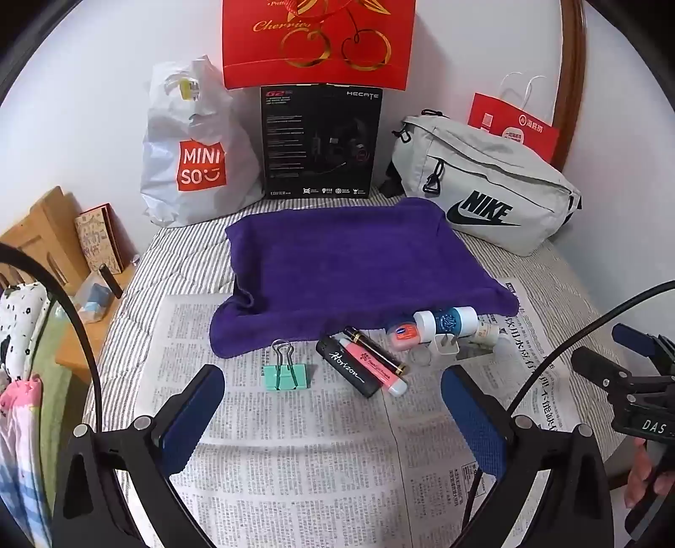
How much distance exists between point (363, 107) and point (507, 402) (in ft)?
1.592

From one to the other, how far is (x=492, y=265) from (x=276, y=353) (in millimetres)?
379

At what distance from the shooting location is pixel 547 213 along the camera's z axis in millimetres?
339

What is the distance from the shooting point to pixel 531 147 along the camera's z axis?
0.398 meters

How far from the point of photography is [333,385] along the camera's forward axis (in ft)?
0.816

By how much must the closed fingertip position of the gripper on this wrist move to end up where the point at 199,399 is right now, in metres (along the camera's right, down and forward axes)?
(-0.050, 0.005, -0.049)

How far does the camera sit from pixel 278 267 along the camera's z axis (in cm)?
35.0

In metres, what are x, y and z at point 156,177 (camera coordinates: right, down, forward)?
(-0.308, -0.201, 0.339)

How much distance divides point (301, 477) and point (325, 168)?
47.6cm

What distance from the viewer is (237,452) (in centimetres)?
18.9

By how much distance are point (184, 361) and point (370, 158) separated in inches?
17.68

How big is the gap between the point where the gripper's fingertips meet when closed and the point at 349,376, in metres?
0.125

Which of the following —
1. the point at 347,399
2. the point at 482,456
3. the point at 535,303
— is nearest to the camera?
the point at 482,456

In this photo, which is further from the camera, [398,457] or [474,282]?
[474,282]

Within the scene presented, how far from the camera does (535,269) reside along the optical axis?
394 millimetres

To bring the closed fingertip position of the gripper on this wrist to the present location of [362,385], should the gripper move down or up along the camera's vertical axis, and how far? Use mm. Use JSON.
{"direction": "down", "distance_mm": 54}

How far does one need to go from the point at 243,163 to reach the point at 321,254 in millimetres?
215

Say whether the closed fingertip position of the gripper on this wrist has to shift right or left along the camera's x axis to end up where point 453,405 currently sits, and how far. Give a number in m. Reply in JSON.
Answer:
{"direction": "right", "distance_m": 0.050}

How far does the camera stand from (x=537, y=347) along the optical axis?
276 mm

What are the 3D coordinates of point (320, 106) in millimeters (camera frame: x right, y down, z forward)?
(-22, -315, 355)

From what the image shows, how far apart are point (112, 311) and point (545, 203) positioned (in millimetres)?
995

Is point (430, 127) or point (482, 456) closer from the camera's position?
point (482, 456)

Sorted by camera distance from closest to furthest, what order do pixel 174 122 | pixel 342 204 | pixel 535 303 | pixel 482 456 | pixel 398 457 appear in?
pixel 482 456 < pixel 398 457 < pixel 174 122 < pixel 535 303 < pixel 342 204

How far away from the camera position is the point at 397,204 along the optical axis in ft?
1.446

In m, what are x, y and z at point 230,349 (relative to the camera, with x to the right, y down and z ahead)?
(-0.109, 0.060, 0.256)

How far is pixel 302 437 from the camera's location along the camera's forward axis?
8.14 inches

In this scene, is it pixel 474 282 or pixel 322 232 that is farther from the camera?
pixel 322 232
